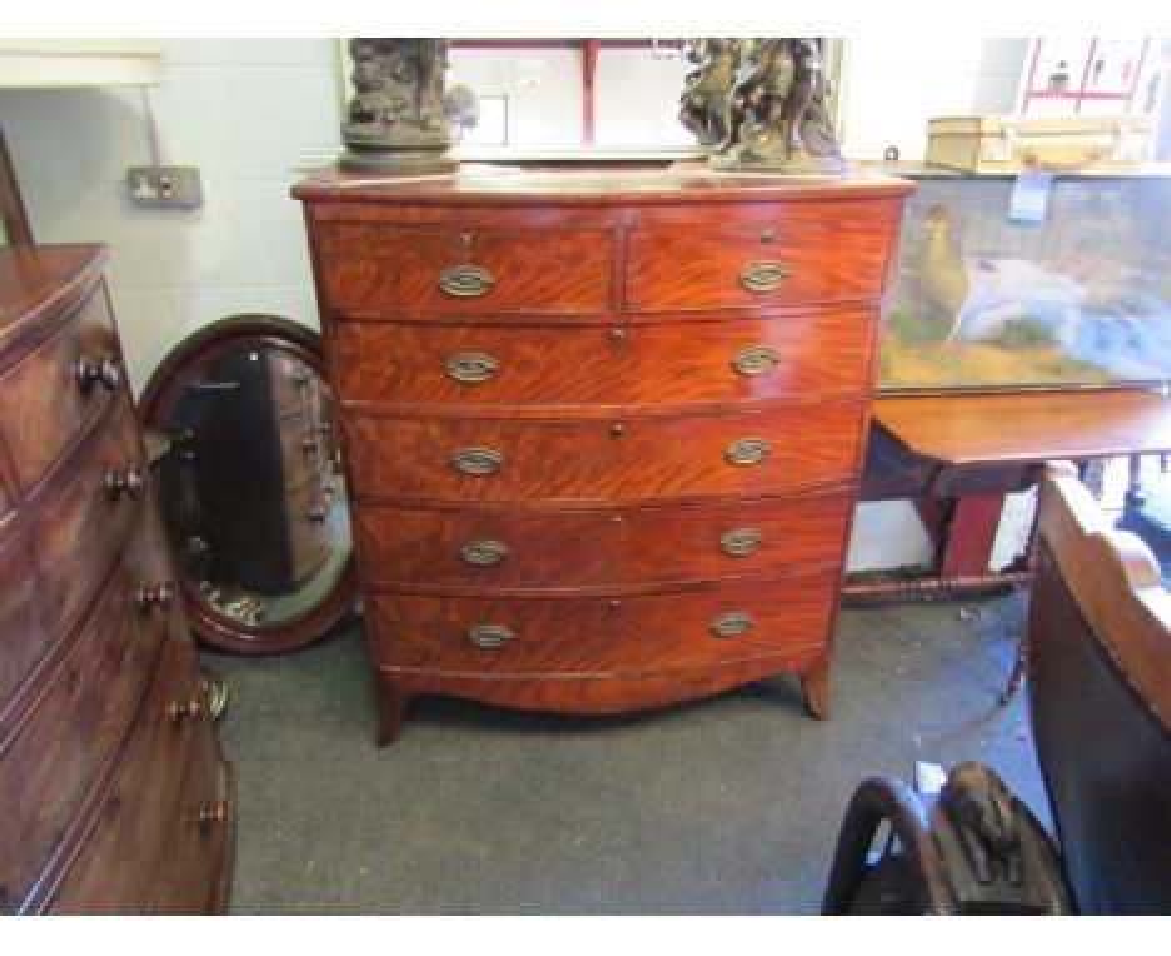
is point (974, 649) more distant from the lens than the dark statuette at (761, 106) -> yes
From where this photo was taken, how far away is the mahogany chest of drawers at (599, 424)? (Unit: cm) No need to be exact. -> 181cm
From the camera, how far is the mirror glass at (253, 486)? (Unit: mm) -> 2426mm
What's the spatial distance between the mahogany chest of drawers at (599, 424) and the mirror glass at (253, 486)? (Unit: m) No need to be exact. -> 1.02m
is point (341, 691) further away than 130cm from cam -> yes
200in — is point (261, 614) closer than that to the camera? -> yes
